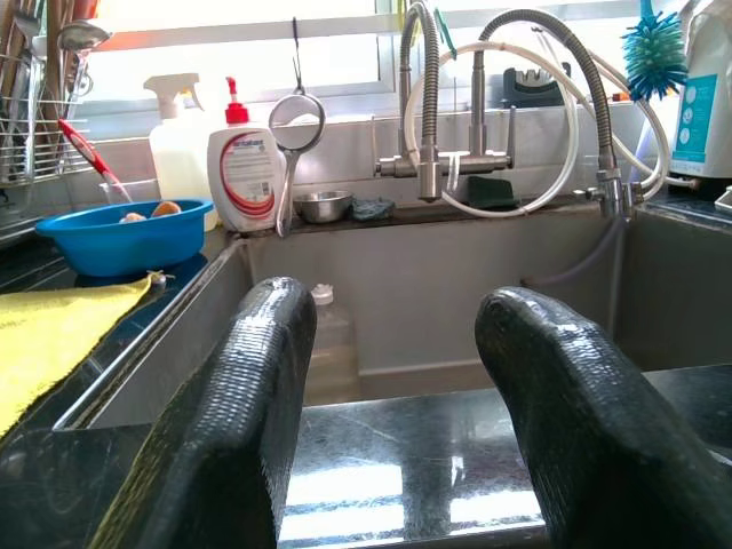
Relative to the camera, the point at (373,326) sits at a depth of sixty-four centimetres.
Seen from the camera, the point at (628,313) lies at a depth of sixty-one centimetres.
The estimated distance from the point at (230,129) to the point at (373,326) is thirty-one centimetres.
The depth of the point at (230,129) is fifty-five centimetres.
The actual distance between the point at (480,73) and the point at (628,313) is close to thirty-seven centimetres.
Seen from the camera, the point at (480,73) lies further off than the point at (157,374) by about twenty-seven centimetres.
